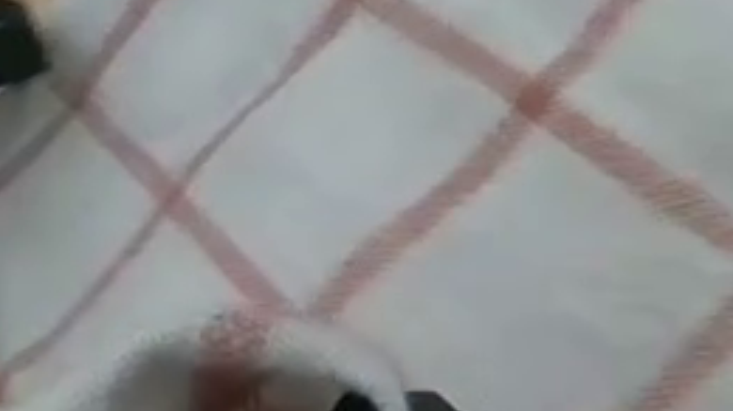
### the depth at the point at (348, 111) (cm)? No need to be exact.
20 cm

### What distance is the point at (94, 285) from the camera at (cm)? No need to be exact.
22 cm

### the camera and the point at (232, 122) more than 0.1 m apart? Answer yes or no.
yes

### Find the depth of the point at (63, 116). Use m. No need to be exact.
0.24 m

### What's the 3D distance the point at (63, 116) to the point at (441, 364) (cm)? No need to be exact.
13 cm

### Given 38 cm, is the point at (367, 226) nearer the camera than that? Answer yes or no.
yes

